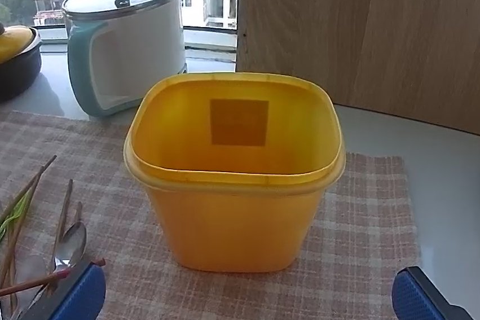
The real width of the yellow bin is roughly 12.8 centimeters.
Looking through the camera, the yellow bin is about 31.4 centimeters away.
